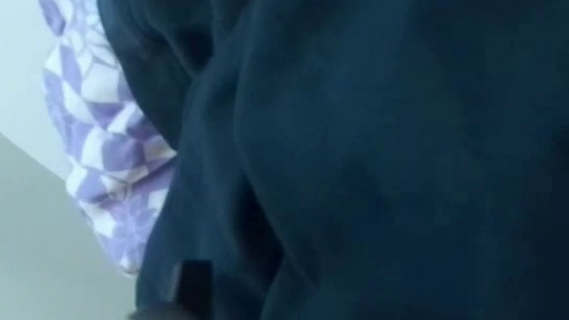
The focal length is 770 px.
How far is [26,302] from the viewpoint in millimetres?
1034

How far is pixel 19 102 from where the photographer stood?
660 millimetres

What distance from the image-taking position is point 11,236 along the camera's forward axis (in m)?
1.100

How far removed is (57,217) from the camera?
3.741ft
